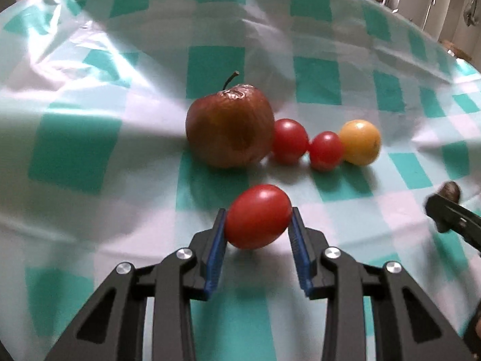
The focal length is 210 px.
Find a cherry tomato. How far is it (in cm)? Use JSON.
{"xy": [258, 216], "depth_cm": 9.8}
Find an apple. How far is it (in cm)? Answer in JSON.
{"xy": [230, 129], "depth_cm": 13.5}
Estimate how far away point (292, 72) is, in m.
0.207
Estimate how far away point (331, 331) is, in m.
0.044
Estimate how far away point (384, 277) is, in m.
0.060
